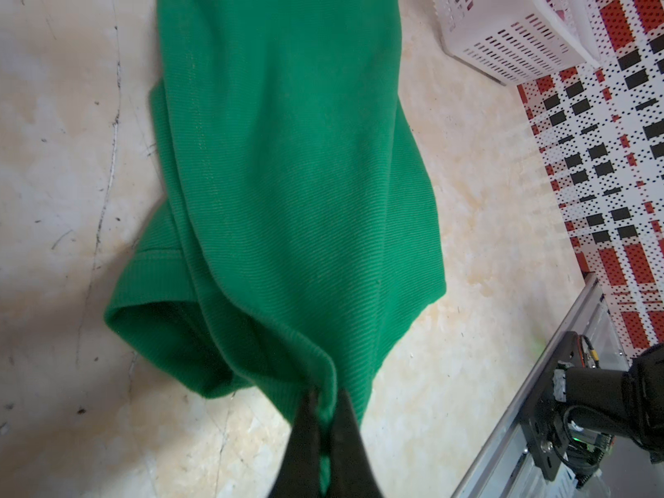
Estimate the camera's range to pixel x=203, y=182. I'd say 5.8 in.
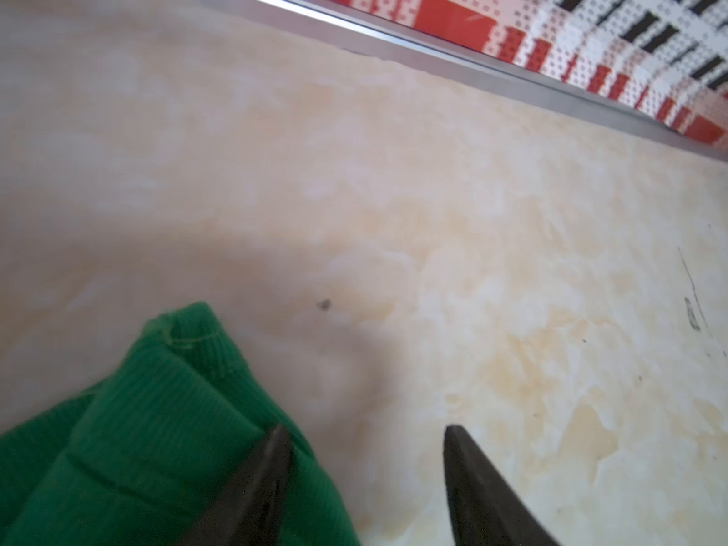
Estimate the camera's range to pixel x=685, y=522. I'd say 6.4 in.
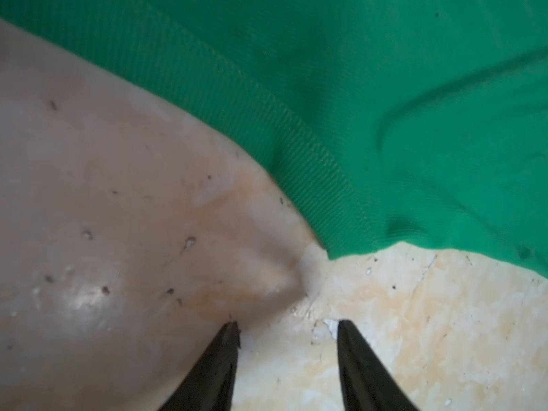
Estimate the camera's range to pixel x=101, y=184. I'd say 3.1 in.
